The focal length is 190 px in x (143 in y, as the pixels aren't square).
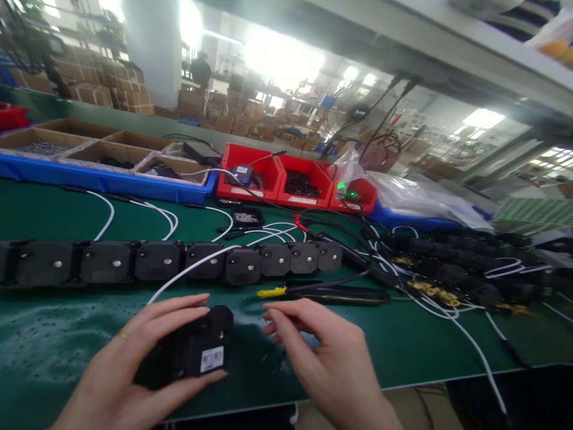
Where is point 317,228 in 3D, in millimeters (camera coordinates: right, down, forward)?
(78, 50, 526)

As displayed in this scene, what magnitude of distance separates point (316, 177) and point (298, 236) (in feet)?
0.928

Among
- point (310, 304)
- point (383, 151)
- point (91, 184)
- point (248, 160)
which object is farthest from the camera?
point (383, 151)

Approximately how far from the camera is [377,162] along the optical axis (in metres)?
1.081

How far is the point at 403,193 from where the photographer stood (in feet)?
1.970

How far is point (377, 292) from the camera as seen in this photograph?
14.37 inches

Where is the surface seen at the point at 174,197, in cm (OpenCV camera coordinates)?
(-24.6, -5.3, 38.6)

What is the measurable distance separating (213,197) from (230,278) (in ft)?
0.913

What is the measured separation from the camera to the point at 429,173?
3.880ft

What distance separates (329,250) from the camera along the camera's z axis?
0.349 m

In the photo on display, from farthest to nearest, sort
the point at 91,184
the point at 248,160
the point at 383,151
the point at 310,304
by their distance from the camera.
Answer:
the point at 383,151 > the point at 248,160 > the point at 91,184 > the point at 310,304

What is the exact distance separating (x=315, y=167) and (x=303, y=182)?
2.99 inches

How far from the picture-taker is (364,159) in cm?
110.8

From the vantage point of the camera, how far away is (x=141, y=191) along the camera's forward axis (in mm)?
368

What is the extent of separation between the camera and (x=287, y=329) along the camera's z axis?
0.575 ft

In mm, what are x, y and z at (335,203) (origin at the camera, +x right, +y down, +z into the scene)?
(142, -47, 598)

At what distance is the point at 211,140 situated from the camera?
118.3 cm

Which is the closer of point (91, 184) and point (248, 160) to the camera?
point (91, 184)

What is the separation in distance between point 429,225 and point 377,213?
0.256 metres

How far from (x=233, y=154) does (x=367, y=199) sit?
45.7 centimetres

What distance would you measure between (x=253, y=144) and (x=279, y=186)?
0.611 metres

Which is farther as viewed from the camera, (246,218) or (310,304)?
(246,218)
